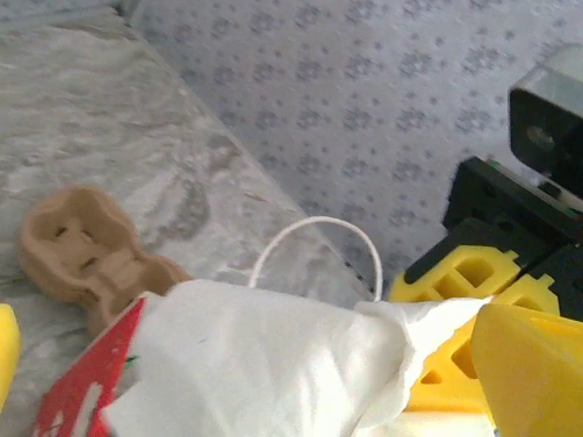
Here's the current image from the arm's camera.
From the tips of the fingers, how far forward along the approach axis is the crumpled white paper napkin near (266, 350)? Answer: That'd be 0.041 m.
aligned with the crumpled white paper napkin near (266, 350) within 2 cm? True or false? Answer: false
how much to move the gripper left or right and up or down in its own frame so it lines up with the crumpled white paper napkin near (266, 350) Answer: Move 0.008 m right and 0.052 m down.
